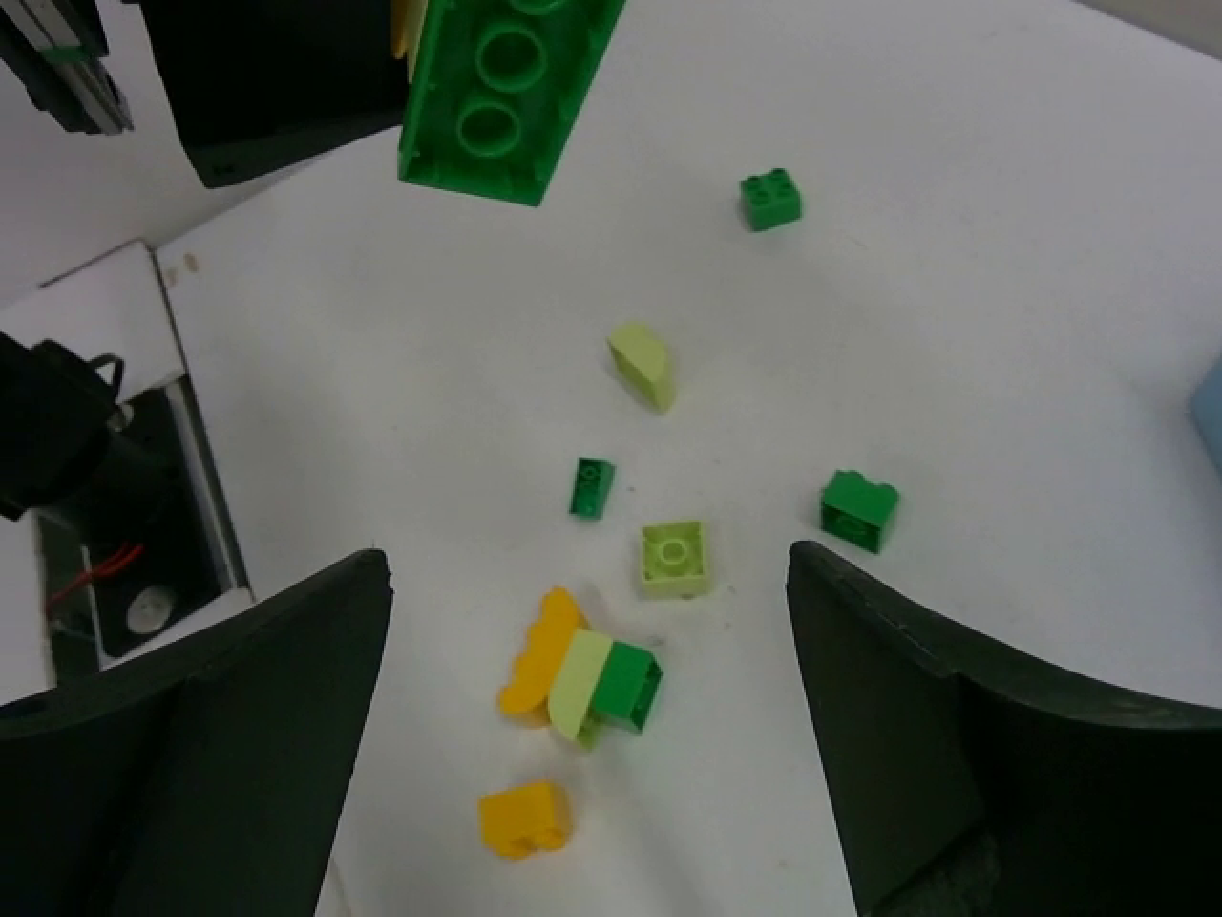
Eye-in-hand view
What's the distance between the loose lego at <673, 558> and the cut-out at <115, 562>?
35.0 cm.
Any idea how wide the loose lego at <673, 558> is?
3.4 cm.
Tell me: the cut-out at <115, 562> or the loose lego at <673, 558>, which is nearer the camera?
The loose lego.
